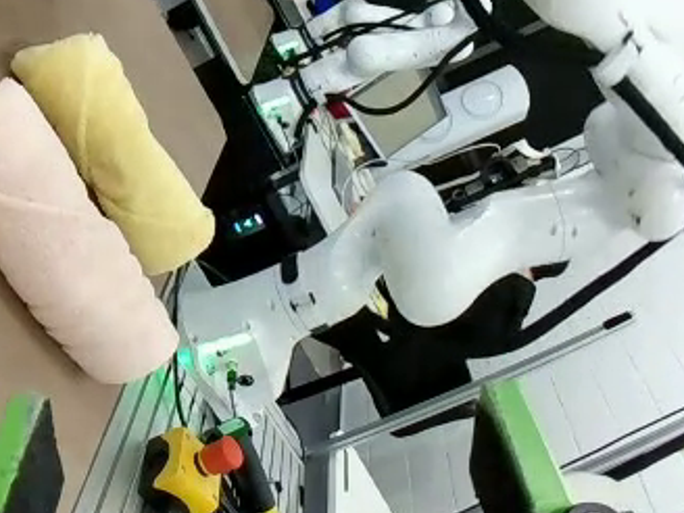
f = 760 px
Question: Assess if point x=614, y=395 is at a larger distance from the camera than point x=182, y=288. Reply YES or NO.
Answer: YES.

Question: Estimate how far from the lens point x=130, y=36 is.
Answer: The depth is 87.8cm.

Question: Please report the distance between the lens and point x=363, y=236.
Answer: Somewhere near 101.4cm.

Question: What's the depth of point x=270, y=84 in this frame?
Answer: Roughly 212.5cm from the viewpoint.

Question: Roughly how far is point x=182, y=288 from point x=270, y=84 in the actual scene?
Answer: Straight line: 116.7cm.

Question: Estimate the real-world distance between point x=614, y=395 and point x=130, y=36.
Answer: It comes to 292.0cm.

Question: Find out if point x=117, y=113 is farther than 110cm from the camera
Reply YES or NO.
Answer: NO.

